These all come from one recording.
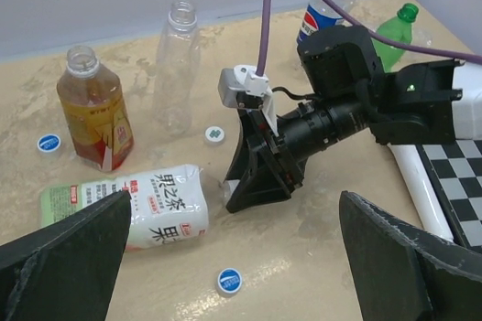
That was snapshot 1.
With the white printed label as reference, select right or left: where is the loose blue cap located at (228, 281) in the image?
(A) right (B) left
(A)
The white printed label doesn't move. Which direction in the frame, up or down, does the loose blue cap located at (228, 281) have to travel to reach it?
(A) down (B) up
(B)
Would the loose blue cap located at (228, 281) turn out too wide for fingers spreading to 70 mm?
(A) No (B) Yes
(A)
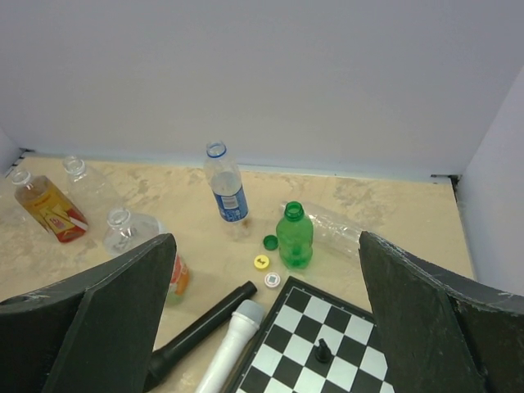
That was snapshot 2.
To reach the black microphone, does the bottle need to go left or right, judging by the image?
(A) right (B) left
(B)
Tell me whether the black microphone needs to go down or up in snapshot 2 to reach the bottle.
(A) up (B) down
(A)
